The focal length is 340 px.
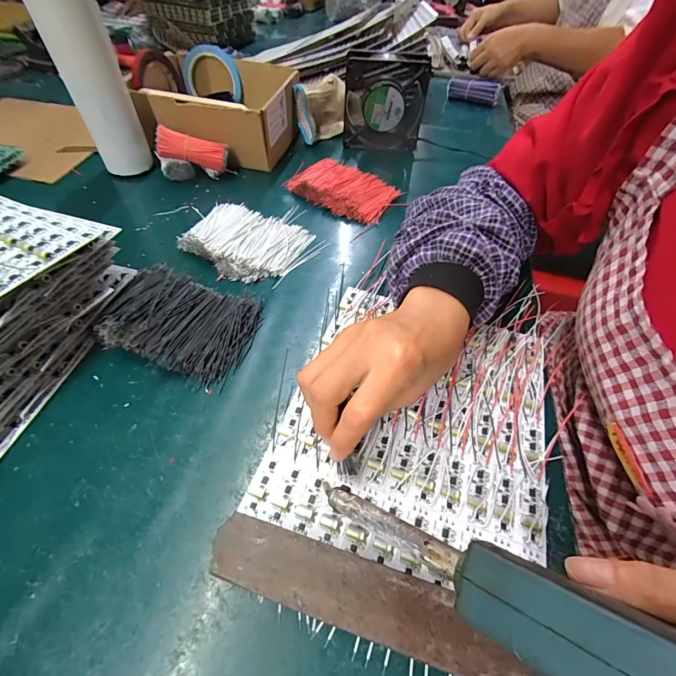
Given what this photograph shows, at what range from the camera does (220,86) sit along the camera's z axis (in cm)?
58.4

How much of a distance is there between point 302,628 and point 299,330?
22.2 centimetres

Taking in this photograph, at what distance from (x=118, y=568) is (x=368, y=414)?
0.179 metres

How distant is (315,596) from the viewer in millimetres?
190

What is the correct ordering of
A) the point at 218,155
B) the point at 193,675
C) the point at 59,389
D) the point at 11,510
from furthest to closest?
the point at 218,155 > the point at 59,389 > the point at 11,510 > the point at 193,675

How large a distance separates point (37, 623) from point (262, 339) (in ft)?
0.740

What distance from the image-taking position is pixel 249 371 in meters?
0.299

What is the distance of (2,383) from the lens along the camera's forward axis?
25.0 cm

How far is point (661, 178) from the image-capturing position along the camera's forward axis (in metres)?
0.191

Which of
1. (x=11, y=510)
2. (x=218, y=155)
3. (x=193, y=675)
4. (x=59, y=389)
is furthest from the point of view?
(x=218, y=155)

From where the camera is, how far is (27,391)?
263 millimetres

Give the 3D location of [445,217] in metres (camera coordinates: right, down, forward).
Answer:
(0.097, -0.110, 0.308)

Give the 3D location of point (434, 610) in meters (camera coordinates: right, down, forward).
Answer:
(0.053, 0.150, 0.187)

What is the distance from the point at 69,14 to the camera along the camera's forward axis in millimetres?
353

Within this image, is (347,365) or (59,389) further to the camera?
(59,389)

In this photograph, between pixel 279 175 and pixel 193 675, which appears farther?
pixel 279 175

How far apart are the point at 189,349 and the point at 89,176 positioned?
1.173 feet

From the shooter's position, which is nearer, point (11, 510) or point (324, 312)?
point (11, 510)

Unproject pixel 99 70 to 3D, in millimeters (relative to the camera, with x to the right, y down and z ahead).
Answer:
(-281, -315, 401)

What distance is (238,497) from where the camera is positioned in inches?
9.27

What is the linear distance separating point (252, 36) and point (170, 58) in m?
0.551

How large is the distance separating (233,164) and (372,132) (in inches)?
9.00

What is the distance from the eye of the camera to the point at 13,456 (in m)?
0.244
